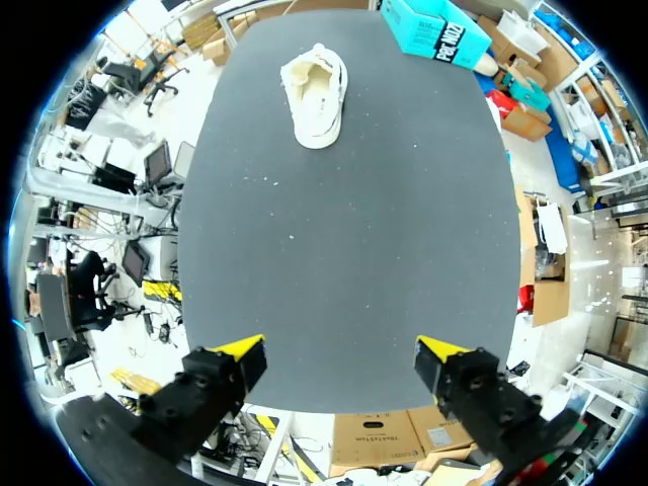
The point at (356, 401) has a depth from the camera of 33 cm.
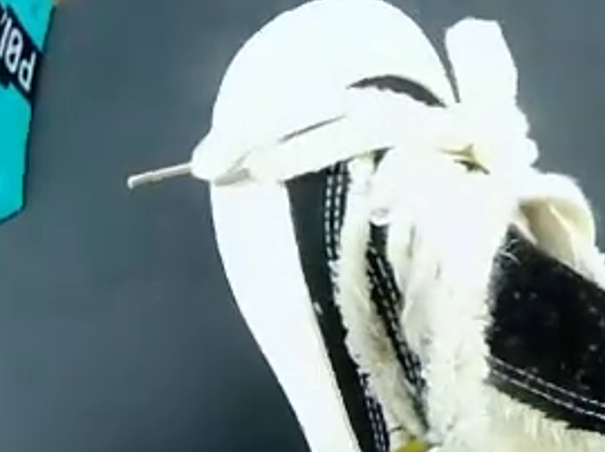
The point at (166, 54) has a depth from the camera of 32 cm.
